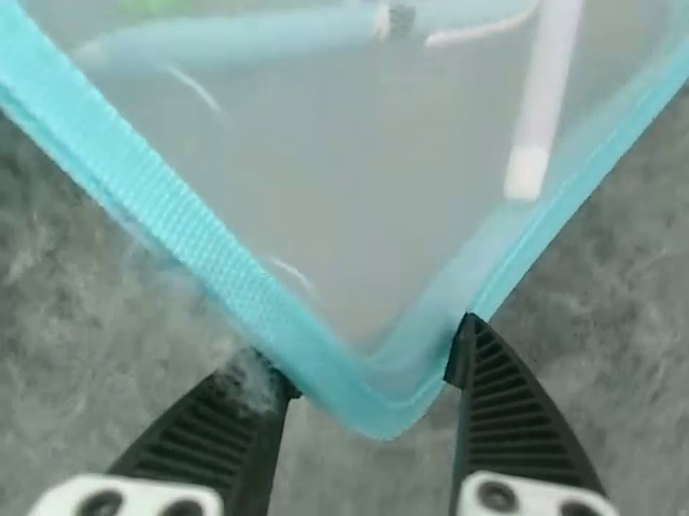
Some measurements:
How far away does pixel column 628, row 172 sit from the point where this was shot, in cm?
18.7
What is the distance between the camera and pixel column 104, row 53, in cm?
15.2
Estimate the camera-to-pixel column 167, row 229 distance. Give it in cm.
9.6
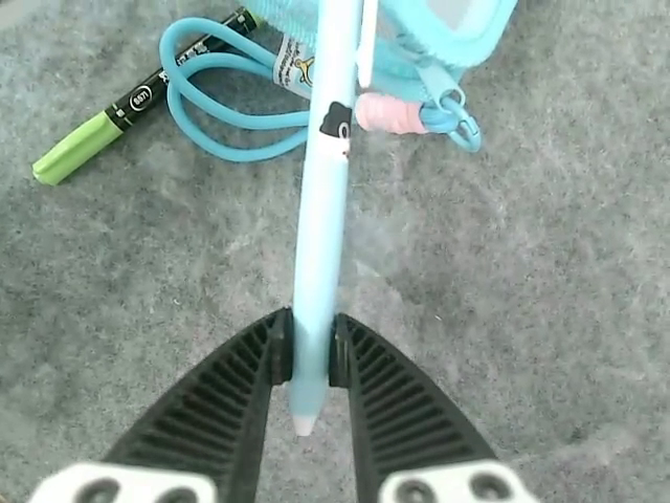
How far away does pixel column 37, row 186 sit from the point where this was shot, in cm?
21.3
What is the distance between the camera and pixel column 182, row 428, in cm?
8.8
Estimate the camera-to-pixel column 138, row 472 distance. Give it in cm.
7.5
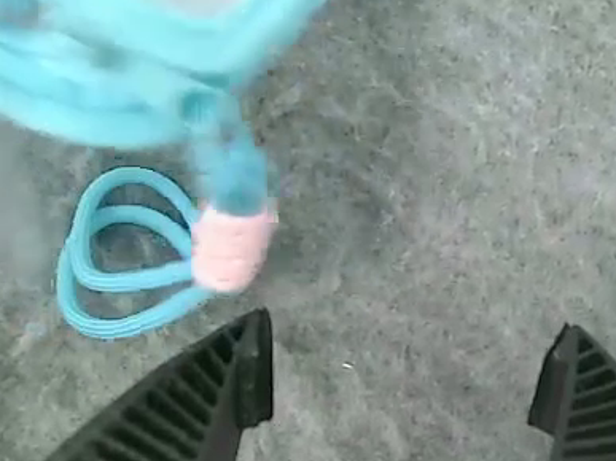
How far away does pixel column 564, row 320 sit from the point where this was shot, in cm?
23.3
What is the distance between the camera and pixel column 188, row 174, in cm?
23.9
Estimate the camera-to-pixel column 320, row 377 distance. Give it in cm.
22.4
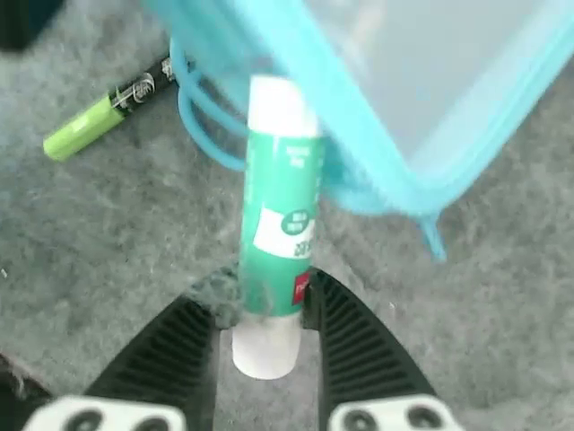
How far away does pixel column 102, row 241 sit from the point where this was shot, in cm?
21.3
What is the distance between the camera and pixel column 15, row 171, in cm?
20.0
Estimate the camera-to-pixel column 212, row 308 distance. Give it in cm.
11.1
